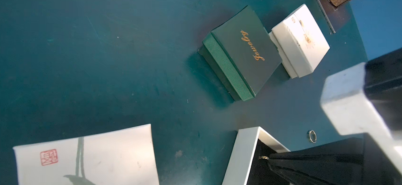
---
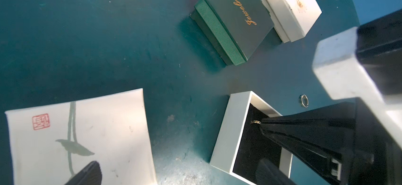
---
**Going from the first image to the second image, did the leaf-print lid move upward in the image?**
yes

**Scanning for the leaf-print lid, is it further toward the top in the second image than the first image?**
yes

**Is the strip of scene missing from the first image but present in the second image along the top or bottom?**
bottom

